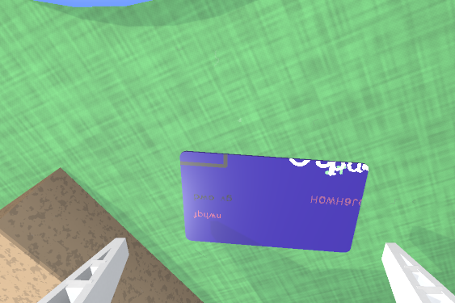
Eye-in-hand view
The distance from the fingertips to the card is 3.7 cm.
The displacement from the fingertips to pixel (147, 296) in the end-effector frame is 5.4 cm to the left, 5.1 cm down and 1.8 cm forward.
Between the box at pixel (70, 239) and pixel (46, 1), the end effector is closest to the box.
